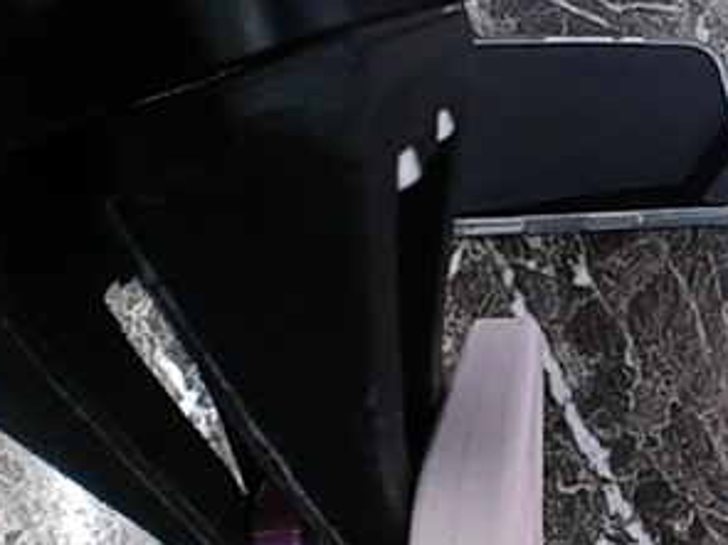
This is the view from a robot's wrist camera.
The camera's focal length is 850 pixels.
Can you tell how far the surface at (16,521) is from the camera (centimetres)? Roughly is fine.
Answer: 25 cm
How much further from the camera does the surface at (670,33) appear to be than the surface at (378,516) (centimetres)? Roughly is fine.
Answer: 23 cm
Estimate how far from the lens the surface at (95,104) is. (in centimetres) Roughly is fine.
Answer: 6 cm
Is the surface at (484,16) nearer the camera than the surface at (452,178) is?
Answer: no
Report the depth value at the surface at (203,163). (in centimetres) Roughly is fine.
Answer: 6 cm
